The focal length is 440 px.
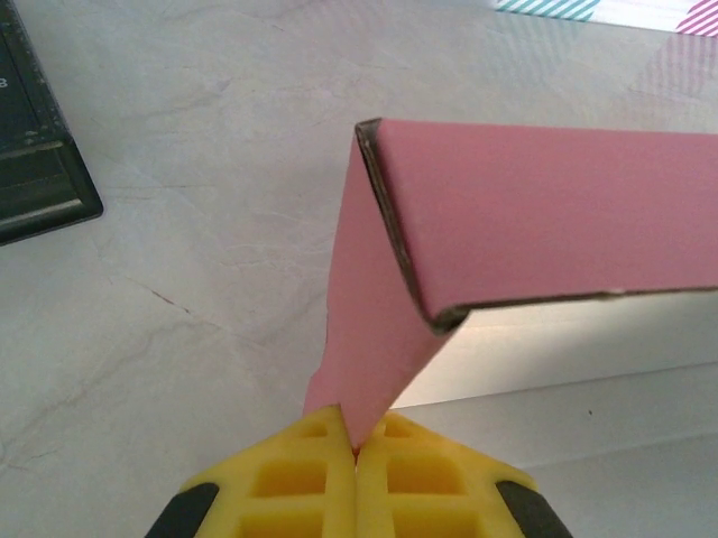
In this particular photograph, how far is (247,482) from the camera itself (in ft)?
0.211

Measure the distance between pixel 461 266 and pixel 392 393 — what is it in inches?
0.87

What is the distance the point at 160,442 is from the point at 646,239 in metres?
0.145

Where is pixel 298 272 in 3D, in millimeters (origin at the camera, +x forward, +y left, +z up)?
(187, 23, -1)

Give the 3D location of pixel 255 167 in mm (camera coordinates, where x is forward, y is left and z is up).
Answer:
(215, 48, 50)

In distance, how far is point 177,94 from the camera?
0.233 metres

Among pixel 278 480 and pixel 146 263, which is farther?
pixel 146 263

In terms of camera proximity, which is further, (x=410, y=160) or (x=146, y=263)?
(x=146, y=263)

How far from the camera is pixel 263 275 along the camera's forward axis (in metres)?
0.183

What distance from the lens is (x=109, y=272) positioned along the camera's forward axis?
172mm

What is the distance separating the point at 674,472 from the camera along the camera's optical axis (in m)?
0.169

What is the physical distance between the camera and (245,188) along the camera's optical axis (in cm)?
20.7

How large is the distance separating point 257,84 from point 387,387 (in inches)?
9.07

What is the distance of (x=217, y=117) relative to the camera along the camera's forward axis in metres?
0.229

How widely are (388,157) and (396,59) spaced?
25.9cm

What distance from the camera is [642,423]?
177 mm

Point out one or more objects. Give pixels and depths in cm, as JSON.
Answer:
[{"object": "thin pink card paper box", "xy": [540, 213], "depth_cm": 6.0}, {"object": "pale marbled desk", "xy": [202, 280], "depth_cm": 17.7}, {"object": "black-and-grey checkered board", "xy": [34, 146], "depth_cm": 14.8}]
